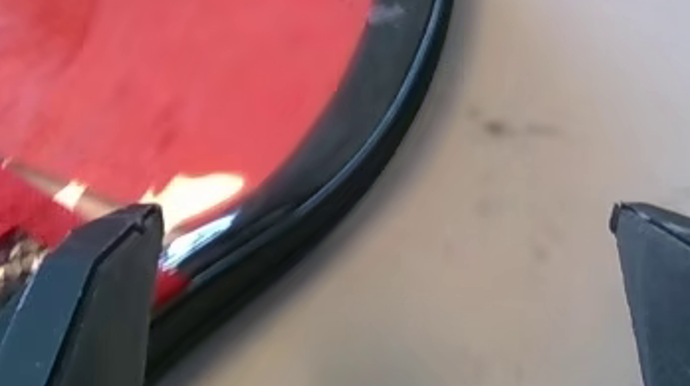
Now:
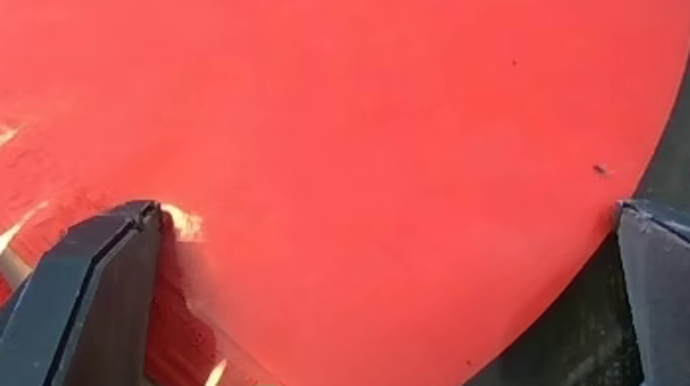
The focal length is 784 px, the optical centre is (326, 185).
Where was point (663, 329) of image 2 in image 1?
on the gripper
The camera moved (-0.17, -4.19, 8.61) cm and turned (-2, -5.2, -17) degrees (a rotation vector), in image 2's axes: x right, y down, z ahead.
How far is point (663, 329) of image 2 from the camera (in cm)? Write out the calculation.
In image 1: it moves with the camera, so can't triangulate
Depth: about 10.4 cm
